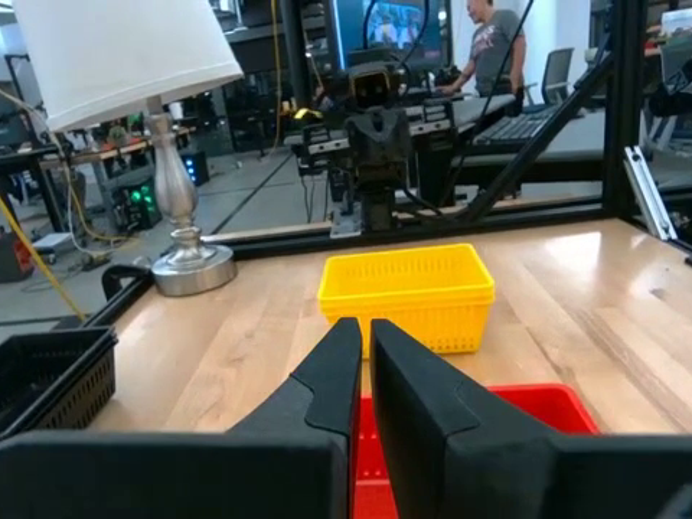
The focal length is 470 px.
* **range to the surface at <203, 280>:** 65.9 centimetres
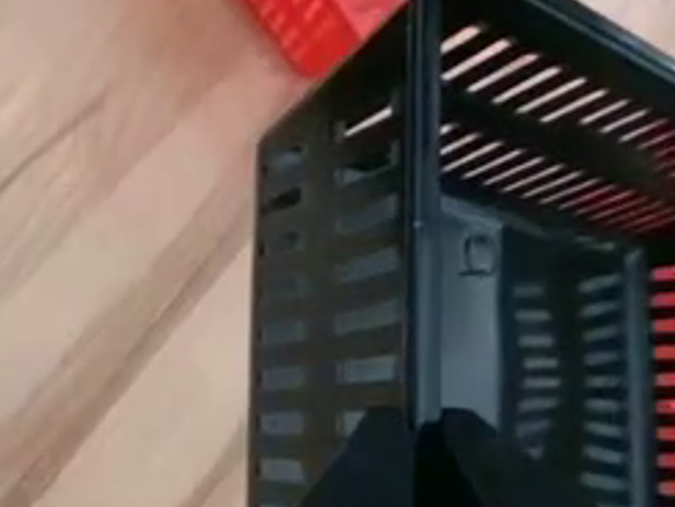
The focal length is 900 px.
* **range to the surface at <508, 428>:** 18.3 centimetres
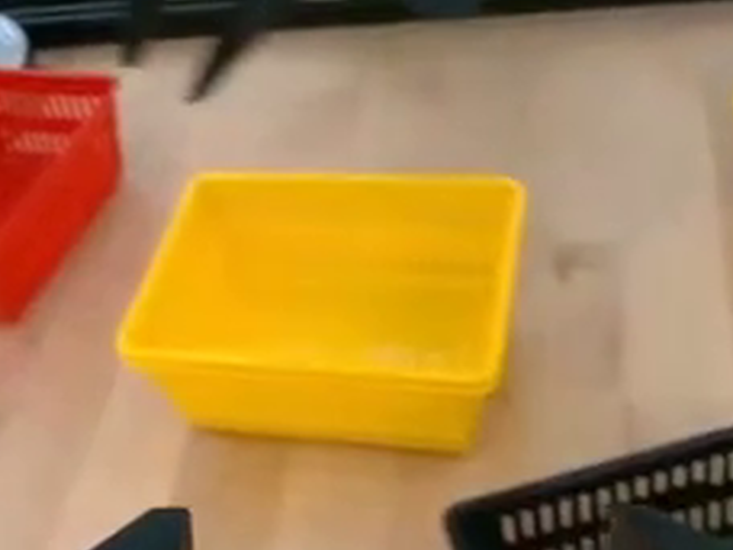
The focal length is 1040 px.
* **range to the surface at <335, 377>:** 39.8 centimetres
